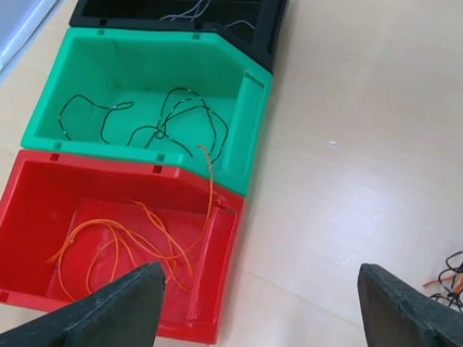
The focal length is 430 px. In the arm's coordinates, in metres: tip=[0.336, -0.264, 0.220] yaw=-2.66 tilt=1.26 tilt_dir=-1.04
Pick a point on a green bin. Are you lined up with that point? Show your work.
Green bin: pixel (252, 123)
Where the gripper would land if lowered straight down: (309, 336)
Gap right in the image ~ -0.039 m
Gap up in the image ~ 0.173 m
Image right, in the arm's axes = (cos(yaw), sin(yaw)) = (cos(-2.66), sin(-2.66)) = (-0.886, -0.463)
Image up, in the arm's axes = (-sin(yaw), cos(yaw)) = (0.463, -0.886)
Move = gap right * image right + gap up * image up = -0.039 * (-0.886, -0.463) + 0.173 * (0.463, -0.886) = (0.115, -0.135) m
New position = tip + move = (0.336, -0.264) + (0.115, -0.135) = (0.451, -0.399) m
Length of the move = sqrt(0.115**2 + (-0.135)**2) = 0.177 m
Lined up (within 0.02 m)? 0.177 >= 0.02, so no
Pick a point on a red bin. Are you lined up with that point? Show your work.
Red bin: pixel (210, 274)
Where the gripper would land if lowered straight down: (309, 336)
Gap right in the image ~ -0.071 m
Gap up in the image ~ 0.043 m
Image right, in the arm's axes = (cos(yaw), sin(yaw)) = (cos(-2.66), sin(-2.66)) = (-0.886, -0.463)
Image up, in the arm's axes = (-sin(yaw), cos(yaw)) = (0.463, -0.886)
Move = gap right * image right + gap up * image up = -0.071 * (-0.886, -0.463) + 0.043 * (0.463, -0.886) = (0.083, -0.005) m
New position = tip + move = (0.336, -0.264) + (0.083, -0.005) = (0.419, -0.269) m
Length of the move = sqrt(0.083**2 + (-0.005)**2) = 0.083 m
Lined up (within 0.02 m)? 0.083 >= 0.02, so no
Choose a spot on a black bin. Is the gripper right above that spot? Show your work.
Black bin: pixel (279, 1)
Where the gripper would land if lowered straight down: (309, 336)
Gap right in the image ~ -0.014 m
Gap up in the image ~ 0.299 m
Image right, in the arm's axes = (cos(yaw), sin(yaw)) = (cos(-2.66), sin(-2.66)) = (-0.886, -0.463)
Image up, in the arm's axes = (-sin(yaw), cos(yaw)) = (0.463, -0.886)
Move = gap right * image right + gap up * image up = -0.014 * (-0.886, -0.463) + 0.299 * (0.463, -0.886) = (0.151, -0.258) m
New position = tip + move = (0.336, -0.264) + (0.151, -0.258) = (0.487, -0.522) m
Length of the move = sqrt(0.151**2 + (-0.258)**2) = 0.299 m
Lined up (within 0.02 m)? 0.299 >= 0.02, so no
